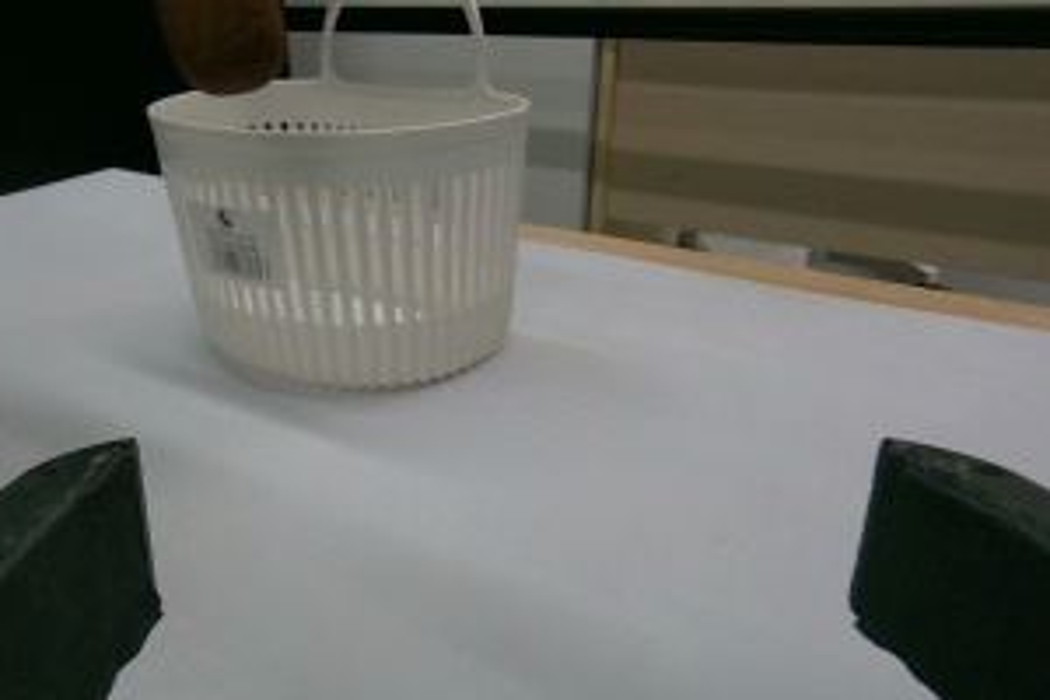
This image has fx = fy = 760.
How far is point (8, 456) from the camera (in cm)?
27.4
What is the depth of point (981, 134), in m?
1.122
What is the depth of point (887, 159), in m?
1.207
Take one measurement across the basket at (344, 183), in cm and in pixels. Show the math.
Real size ≈ 13.9 cm
Edge pixels: (183, 240), (522, 155)
Apparent size = √((522 - 183)² + (240 - 155)²) = 349 px
